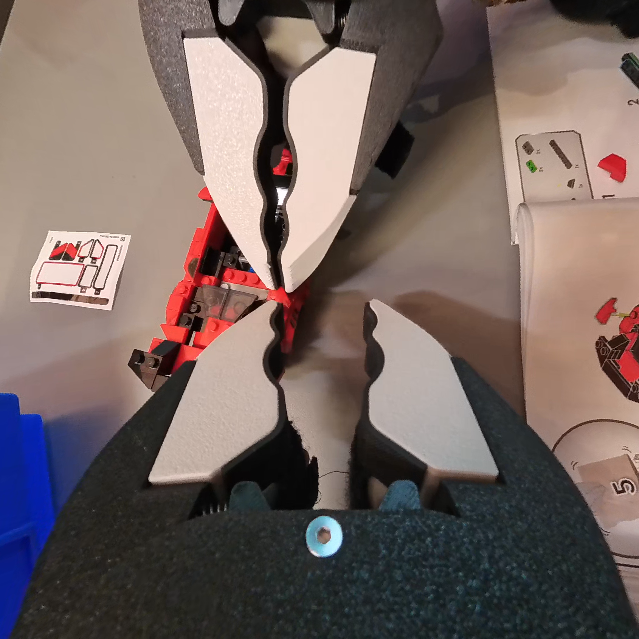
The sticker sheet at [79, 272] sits 207 millimeters from the camera.
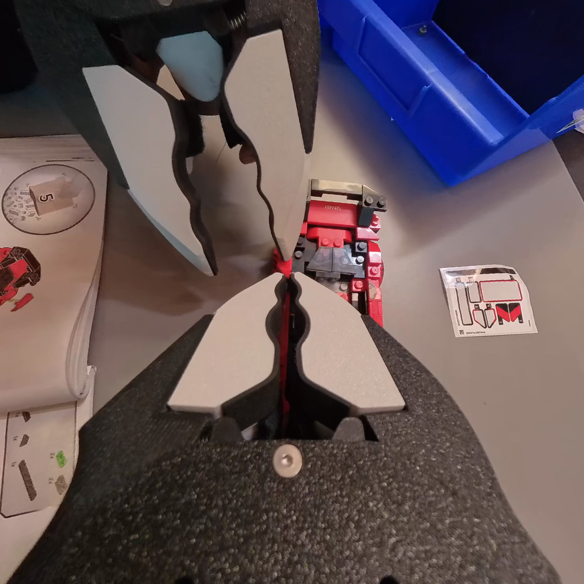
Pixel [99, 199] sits 176 millimeters from the camera.
